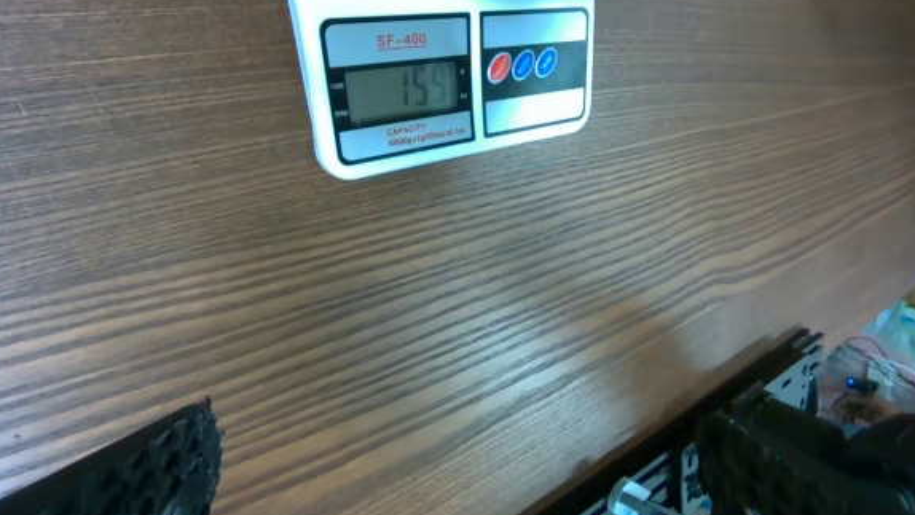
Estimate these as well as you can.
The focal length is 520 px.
Q: Hey, how would you shift the display at x=394, y=93 so it ends up where the scale at x=447, y=50 is? Use the camera's left/right, up/down and forward/back. Use millimetres.
A: right 21, then up 21, then forward 7
Q: Is the display too wide to fit between gripper fingers that open to 9 mm?
A: Yes
